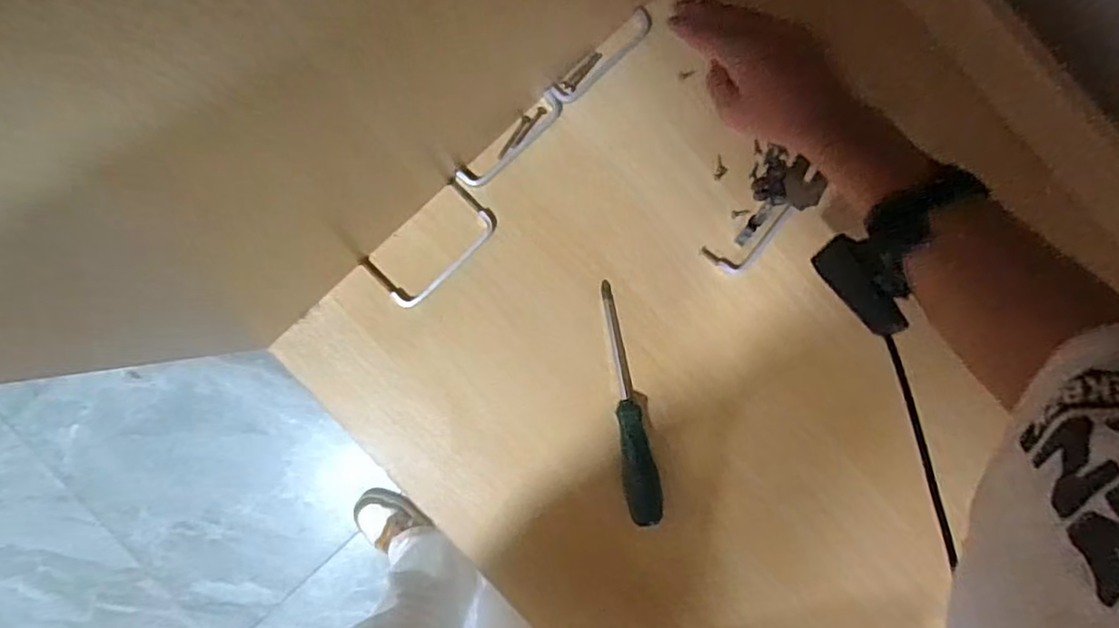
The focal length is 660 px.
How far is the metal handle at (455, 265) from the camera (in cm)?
52.5
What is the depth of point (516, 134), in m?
0.526
